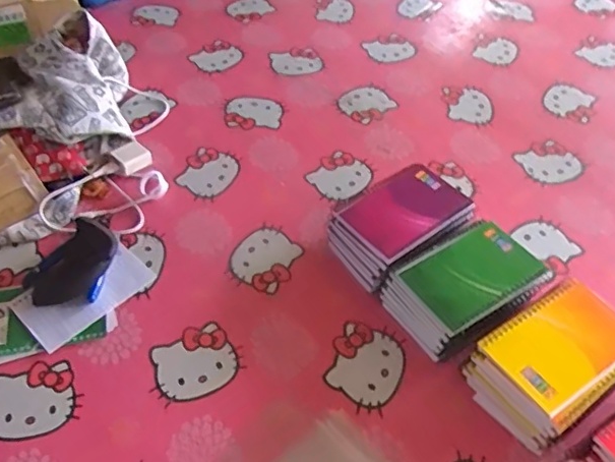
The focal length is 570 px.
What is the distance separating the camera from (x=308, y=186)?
716 millimetres

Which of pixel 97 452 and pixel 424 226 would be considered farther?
pixel 424 226

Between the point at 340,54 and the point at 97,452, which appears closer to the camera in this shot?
the point at 97,452

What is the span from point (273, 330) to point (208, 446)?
0.423 feet

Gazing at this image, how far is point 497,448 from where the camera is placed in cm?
51.1

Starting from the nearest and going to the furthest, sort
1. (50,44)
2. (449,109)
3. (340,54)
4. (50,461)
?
(50,461)
(50,44)
(449,109)
(340,54)

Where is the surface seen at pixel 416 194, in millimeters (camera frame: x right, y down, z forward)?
(118, -39, 632)

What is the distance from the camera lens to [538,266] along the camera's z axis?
0.59 m

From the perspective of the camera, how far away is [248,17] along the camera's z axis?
3.215ft

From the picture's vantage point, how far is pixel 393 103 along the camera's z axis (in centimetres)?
82.9

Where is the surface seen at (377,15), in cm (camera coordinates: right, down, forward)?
(11.9, -36.6, 98.5)

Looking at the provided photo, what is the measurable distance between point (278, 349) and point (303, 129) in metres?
0.33

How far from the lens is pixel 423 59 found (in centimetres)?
90.9

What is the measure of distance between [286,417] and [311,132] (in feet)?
1.30

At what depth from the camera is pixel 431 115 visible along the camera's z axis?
808mm

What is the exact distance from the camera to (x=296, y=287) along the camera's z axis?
2.031 ft

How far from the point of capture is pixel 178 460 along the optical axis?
1.620 feet

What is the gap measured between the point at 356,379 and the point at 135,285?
24.9cm

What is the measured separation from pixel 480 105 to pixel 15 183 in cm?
61.9

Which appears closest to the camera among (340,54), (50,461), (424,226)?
(50,461)

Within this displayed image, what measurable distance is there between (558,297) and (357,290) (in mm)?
193

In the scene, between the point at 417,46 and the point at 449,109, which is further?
the point at 417,46

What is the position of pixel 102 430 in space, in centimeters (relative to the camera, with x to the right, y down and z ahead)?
(-18.4, 17.9, 50.8)
